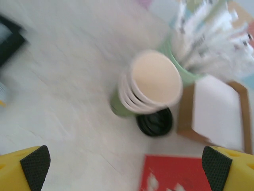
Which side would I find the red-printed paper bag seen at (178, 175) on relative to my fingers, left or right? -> right
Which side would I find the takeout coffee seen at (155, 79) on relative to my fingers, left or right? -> right
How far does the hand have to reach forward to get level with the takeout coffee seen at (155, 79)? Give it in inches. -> 7.1 in
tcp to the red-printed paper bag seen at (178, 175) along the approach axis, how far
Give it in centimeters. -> 9.2 cm
